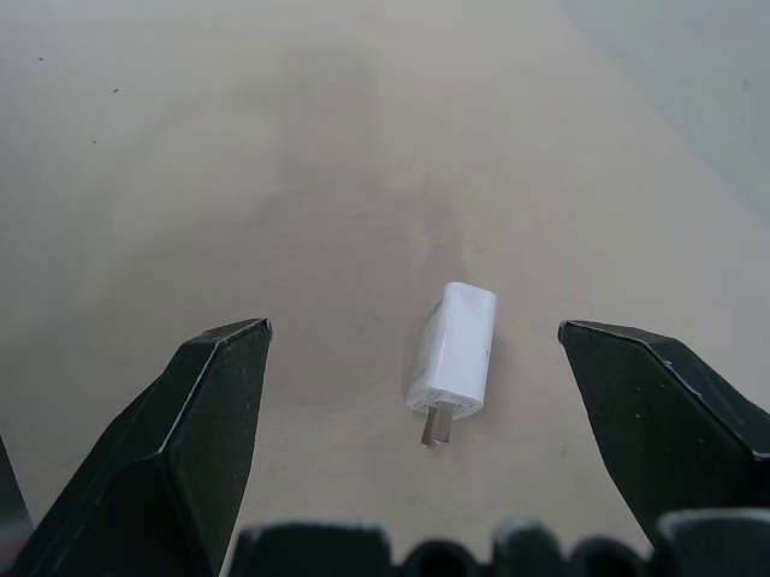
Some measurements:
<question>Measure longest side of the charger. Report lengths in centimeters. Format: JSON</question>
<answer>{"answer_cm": 5.7}</answer>
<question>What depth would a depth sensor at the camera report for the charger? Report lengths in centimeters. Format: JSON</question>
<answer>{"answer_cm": 16.5}</answer>
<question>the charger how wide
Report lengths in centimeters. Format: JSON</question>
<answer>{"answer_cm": 2.7}</answer>
